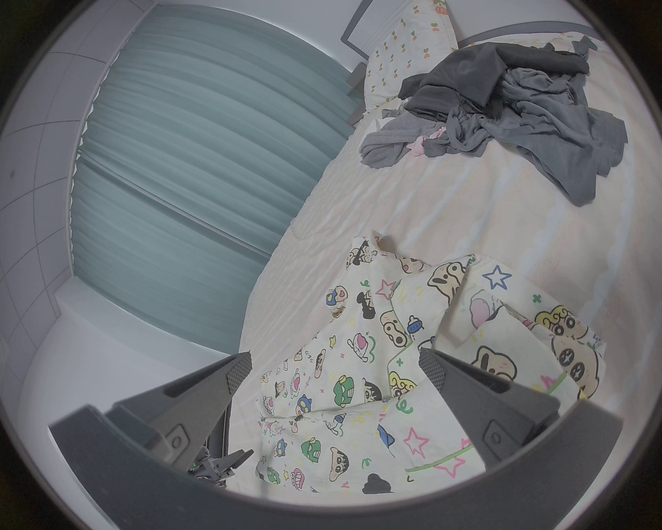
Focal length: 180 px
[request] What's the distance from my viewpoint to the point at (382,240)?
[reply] The depth is 12.1 in.
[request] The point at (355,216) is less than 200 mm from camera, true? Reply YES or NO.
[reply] NO
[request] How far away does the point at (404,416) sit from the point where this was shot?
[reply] It's roughly 4.8 in from the lens.
